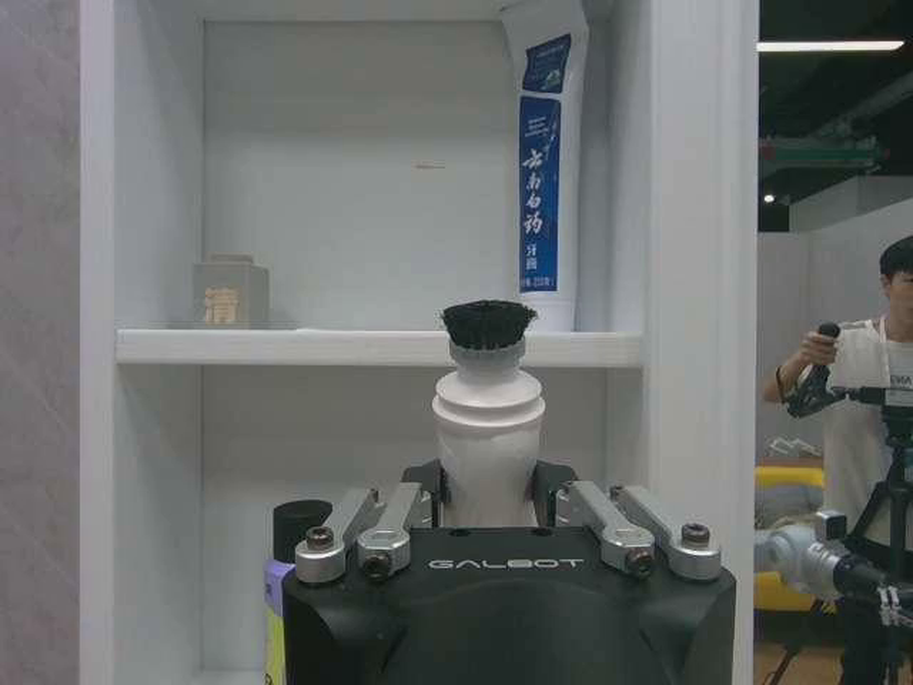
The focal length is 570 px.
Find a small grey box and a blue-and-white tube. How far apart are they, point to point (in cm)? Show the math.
Small grey box: pixel (228, 293), depth ≈ 31.6 cm
Blue-and-white tube: pixel (547, 157), depth ≈ 32.9 cm
Offset in the image plane ≈ 19.8 cm
Depth offset = 32.9 - 31.6 = 1.3 cm
Total distance = sqrt(offset in the image plane^2 + depth offset^2) = sqrt(19.8^2 + 1.3^2) = 19.8 cm
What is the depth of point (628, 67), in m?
0.291
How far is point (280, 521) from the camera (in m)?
0.310
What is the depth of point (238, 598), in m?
0.366
